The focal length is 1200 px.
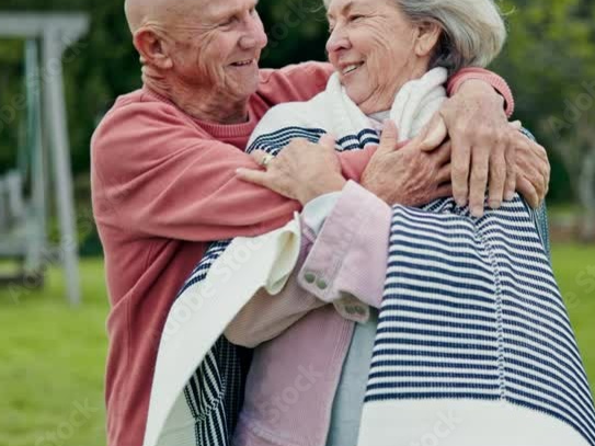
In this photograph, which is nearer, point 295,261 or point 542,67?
point 295,261

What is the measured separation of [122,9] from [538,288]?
52.3ft

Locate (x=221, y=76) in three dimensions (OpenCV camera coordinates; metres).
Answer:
(-0.13, -0.25, 2.02)

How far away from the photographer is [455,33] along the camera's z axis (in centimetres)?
207

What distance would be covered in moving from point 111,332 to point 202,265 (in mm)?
324

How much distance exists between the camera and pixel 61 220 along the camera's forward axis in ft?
33.7

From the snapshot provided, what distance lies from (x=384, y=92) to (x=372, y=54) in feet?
0.23

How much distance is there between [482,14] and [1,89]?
19.1 m

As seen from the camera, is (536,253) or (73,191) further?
(73,191)

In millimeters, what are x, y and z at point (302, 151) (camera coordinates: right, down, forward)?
(9, -110, 1858)

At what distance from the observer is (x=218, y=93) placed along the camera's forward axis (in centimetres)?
206

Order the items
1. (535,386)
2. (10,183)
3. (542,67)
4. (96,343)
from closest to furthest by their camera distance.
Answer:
(535,386) → (96,343) → (10,183) → (542,67)

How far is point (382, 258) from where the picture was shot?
178cm

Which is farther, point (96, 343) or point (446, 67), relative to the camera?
point (96, 343)

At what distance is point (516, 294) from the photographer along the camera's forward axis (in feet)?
5.90

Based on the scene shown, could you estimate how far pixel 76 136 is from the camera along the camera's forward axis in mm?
17072

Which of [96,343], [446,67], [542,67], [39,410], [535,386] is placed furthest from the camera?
[542,67]

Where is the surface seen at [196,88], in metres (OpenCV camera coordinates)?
(-0.17, -0.23, 2.06)

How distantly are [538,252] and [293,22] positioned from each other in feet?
49.9

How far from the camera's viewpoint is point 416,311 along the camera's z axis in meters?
1.73

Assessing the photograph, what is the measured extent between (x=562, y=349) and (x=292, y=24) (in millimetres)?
15495

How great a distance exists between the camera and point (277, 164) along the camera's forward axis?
1863 millimetres

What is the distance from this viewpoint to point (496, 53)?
7.24 ft
